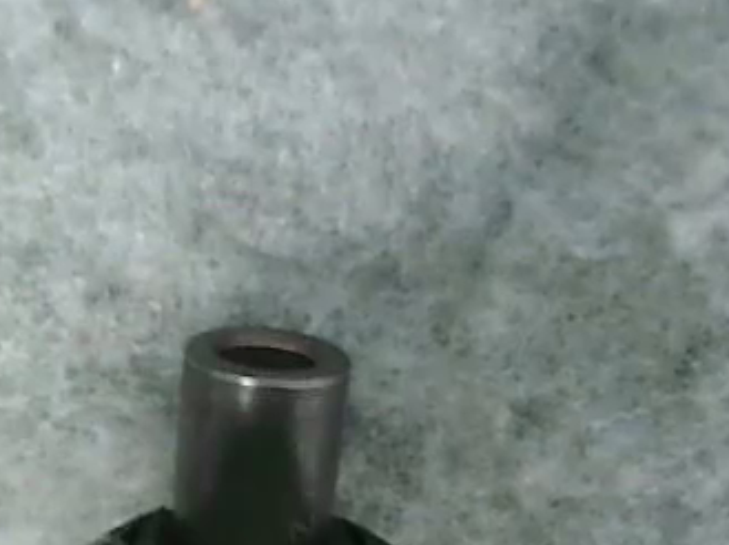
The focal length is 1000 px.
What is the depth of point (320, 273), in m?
0.12
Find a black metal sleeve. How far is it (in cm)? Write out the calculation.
Position in the image: (255, 450)
Opposite edges: (174, 488), (333, 500)
Apparent span = √((333 − 174)² + (500 − 488)²) = 159 px
Real span ≈ 1.8 cm
Depth = focal length × real span / apparent span = 1000 × 1.8 / 159 = 11.3 cm
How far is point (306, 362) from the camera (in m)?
0.12
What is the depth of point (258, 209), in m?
0.12
